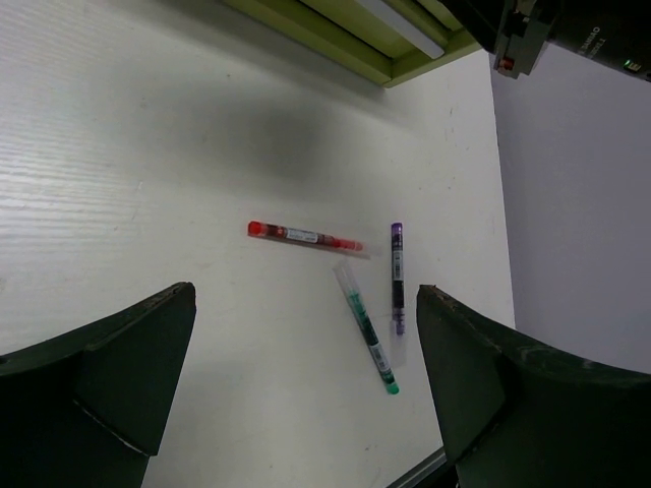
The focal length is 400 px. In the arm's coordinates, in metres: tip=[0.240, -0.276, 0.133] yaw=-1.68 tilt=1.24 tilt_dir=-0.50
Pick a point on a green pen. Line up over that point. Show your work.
Green pen: at (366, 327)
Where the gripper would land: (155, 301)
Gap right in the picture: about 0.189 m
Gap up in the picture: about -0.018 m
Picture right, in the arm's axes = (cos(yaw), sin(yaw)) = (cos(-1.68), sin(-1.68)) = (-0.109, -0.994)
Picture up, in the arm's axes = (-sin(yaw), cos(yaw)) = (0.994, -0.109)
Move = gap right * picture right + gap up * picture up = 0.189 * (-0.109, -0.994) + (-0.018) * (0.994, -0.109) = (-0.038, -0.186) m
Target = tip + move = (0.240, -0.276) + (-0.038, -0.186) = (0.202, -0.462) m
Length of the move = sqrt((-0.038)^2 + (-0.186)^2) = 0.190 m
Lined up before moving (within 0.02 m)? 0.190 >= 0.02, so no
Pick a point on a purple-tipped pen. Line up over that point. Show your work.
Purple-tipped pen: at (396, 278)
Where the gripper would land: (155, 301)
Gap right in the picture: about 0.236 m
Gap up in the picture: about 0.030 m
Picture right, in the arm's axes = (cos(yaw), sin(yaw)) = (cos(-1.68), sin(-1.68)) = (-0.109, -0.994)
Picture up, in the arm's axes = (-sin(yaw), cos(yaw)) = (0.994, -0.109)
Move = gap right * picture right + gap up * picture up = 0.236 * (-0.109, -0.994) + 0.030 * (0.994, -0.109) = (0.004, -0.238) m
Target = tip + move = (0.240, -0.276) + (0.004, -0.238) = (0.244, -0.514) m
Length of the move = sqrt(0.004^2 + (-0.238)^2) = 0.238 m
Lined up before moving (within 0.02 m)? 0.238 >= 0.02, so no
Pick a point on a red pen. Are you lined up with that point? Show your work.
Red pen: at (303, 237)
Where the gripper would land: (155, 301)
Gap right in the picture: about 0.106 m
Gap up in the picture: about 0.052 m
Picture right, in the arm's axes = (cos(yaw), sin(yaw)) = (cos(-1.68), sin(-1.68)) = (-0.109, -0.994)
Picture up, in the arm's axes = (-sin(yaw), cos(yaw)) = (0.994, -0.109)
Move = gap right * picture right + gap up * picture up = 0.106 * (-0.109, -0.994) + 0.052 * (0.994, -0.109) = (0.040, -0.111) m
Target = tip + move = (0.240, -0.276) + (0.040, -0.111) = (0.280, -0.387) m
Length of the move = sqrt(0.040^2 + (-0.111)^2) = 0.118 m
Lined up (within 0.02 m)? 0.118 >= 0.02, so no
